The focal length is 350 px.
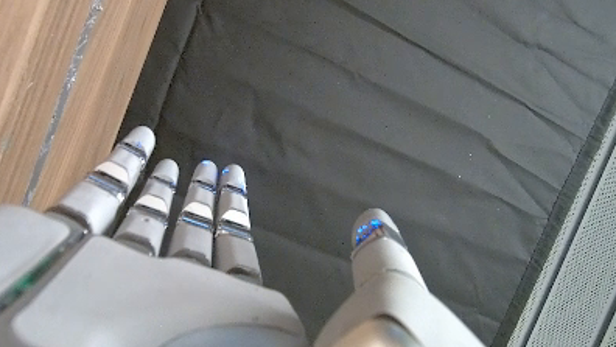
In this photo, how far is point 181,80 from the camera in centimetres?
53.2

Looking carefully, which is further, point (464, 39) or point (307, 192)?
point (464, 39)

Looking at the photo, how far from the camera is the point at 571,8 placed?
0.735 meters

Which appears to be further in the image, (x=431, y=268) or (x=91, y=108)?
(x=431, y=268)

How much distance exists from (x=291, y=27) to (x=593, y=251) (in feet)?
4.608

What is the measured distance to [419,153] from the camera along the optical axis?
67.0 centimetres

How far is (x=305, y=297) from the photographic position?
62.8 centimetres

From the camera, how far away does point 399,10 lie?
2.082ft

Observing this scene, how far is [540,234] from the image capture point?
766 millimetres

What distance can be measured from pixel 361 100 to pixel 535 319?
4.272ft

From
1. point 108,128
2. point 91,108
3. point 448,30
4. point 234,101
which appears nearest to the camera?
point 91,108

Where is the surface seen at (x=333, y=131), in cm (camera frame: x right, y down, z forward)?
(3.8, -6.7, 61.7)

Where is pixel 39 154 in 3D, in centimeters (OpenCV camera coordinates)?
(-23.0, -1.5, 26.1)

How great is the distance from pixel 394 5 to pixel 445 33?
0.105 meters

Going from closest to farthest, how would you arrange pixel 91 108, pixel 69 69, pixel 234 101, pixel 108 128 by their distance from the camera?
pixel 69 69, pixel 91 108, pixel 108 128, pixel 234 101

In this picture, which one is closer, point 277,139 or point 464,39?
point 277,139

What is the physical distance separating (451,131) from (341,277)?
1.029 ft

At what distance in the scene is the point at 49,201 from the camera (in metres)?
0.319

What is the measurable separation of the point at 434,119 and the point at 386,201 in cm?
16.0

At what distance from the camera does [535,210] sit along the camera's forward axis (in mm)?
757

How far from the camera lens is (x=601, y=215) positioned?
57.45 inches

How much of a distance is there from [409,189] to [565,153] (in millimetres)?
318

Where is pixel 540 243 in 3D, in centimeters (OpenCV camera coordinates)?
(43.4, 12.5, 76.7)
